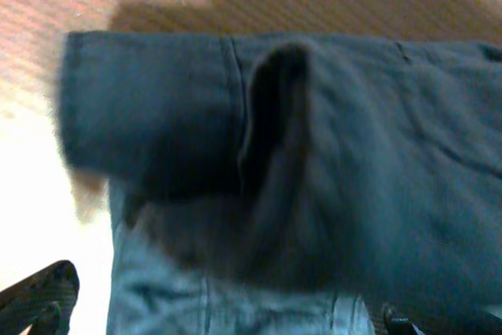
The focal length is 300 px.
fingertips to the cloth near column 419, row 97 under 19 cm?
Yes
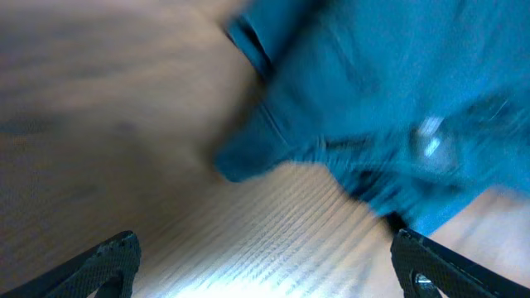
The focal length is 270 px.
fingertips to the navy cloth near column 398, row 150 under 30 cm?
Yes
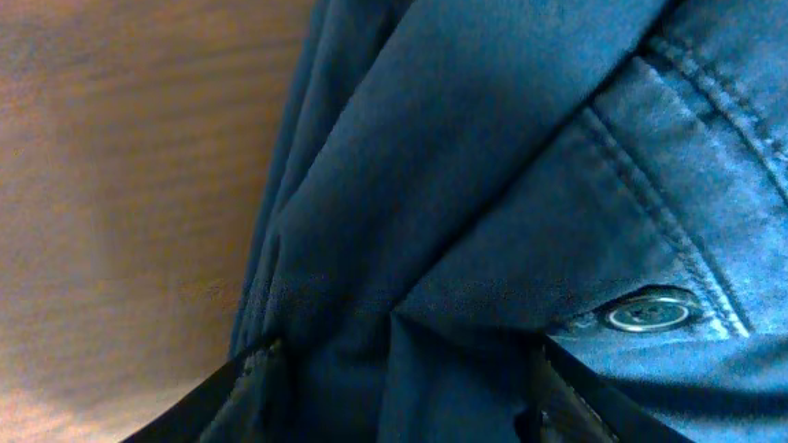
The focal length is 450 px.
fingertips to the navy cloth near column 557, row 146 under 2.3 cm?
No
